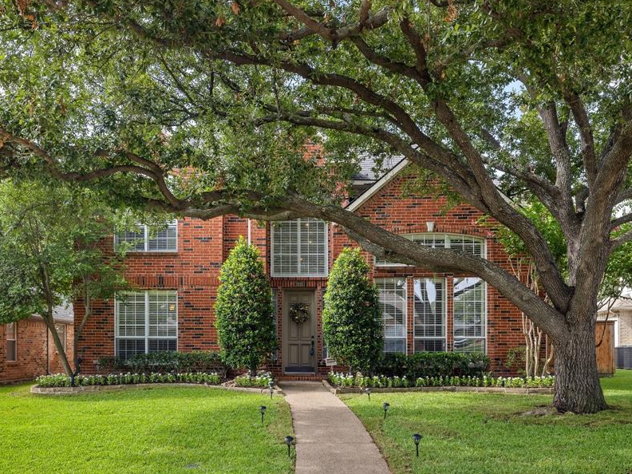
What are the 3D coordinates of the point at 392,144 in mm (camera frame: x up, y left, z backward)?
(1597, -1318, -11206)

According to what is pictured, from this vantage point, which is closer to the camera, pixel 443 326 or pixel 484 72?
pixel 484 72

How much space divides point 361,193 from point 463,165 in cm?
624

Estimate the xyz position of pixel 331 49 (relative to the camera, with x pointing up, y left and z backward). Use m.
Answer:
(2.80, -0.23, -9.61)

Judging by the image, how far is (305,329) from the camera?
17.8 meters

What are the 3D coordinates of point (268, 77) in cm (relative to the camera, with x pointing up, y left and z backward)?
(264, 79, -1063)

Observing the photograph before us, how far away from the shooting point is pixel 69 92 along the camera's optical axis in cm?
978

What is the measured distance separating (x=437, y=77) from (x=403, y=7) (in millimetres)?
2419

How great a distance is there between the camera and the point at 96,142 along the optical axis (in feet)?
31.0

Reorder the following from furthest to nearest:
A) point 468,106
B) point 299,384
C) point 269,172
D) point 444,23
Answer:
point 299,384
point 468,106
point 269,172
point 444,23

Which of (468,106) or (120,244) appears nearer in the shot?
(468,106)

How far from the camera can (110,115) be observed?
9535mm

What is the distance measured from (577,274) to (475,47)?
15.9 ft

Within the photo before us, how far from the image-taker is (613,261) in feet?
51.0

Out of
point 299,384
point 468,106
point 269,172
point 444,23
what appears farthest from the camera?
point 299,384

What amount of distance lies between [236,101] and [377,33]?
2.41m

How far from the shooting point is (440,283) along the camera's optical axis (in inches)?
675

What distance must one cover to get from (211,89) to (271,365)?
29.8 feet

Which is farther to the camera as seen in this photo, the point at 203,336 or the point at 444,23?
the point at 203,336

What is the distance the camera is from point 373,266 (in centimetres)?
1700

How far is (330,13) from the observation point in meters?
8.68

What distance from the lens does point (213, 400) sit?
1297 centimetres

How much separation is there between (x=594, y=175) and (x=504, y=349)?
6.80 metres
